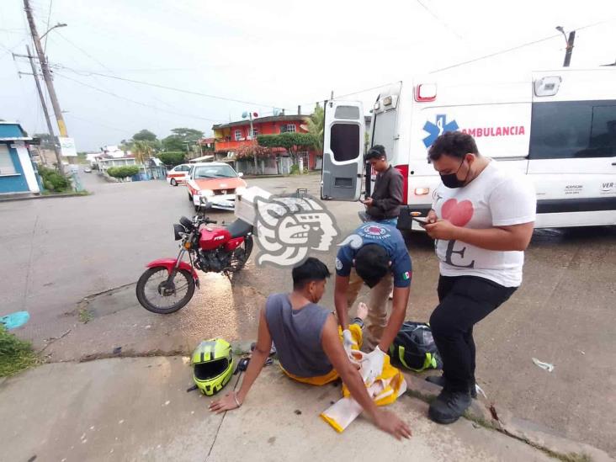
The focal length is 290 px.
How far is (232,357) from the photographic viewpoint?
2.22 meters

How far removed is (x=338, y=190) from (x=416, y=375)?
3.64 m

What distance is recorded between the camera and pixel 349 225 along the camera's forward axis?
6.39 metres

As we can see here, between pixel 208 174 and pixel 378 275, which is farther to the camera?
pixel 208 174

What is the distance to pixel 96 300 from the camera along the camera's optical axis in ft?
11.8

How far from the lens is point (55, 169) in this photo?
55.9 ft

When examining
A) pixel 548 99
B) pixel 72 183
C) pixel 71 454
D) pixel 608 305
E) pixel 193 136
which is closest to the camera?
pixel 71 454

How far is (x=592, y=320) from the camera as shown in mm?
2639

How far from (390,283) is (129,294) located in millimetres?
3238

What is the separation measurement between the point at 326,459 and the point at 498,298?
46.5 inches

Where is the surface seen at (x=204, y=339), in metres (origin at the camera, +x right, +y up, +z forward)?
(-0.95, -0.99, 2.68)

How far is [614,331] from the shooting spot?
246 centimetres

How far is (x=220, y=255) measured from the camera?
353cm

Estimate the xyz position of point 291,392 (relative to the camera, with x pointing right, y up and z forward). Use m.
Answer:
(-0.11, -1.04, 1.89)

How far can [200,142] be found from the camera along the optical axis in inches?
1518

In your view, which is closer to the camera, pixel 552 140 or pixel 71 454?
pixel 71 454

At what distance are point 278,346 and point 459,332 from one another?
39.3 inches

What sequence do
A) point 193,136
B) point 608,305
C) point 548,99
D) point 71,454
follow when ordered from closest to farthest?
point 71,454, point 608,305, point 548,99, point 193,136

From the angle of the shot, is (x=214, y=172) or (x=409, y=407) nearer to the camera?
(x=409, y=407)

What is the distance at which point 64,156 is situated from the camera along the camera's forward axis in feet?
48.2

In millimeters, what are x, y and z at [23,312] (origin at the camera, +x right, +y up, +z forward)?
(-3150, -903, 3236)

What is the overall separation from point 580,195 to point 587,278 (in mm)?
1288

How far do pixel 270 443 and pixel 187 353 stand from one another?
1210mm
